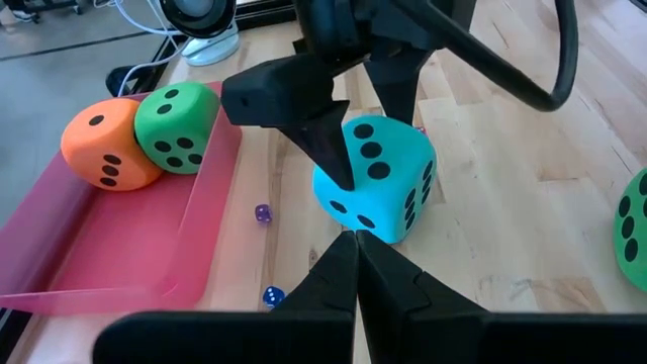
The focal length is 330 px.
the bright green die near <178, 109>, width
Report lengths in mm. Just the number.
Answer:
79
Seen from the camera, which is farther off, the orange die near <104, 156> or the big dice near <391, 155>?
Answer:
orange die
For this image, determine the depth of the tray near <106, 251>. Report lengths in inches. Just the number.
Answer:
13
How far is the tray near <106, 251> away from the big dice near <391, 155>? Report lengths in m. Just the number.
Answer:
0.31
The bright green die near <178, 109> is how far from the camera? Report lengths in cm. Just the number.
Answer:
34
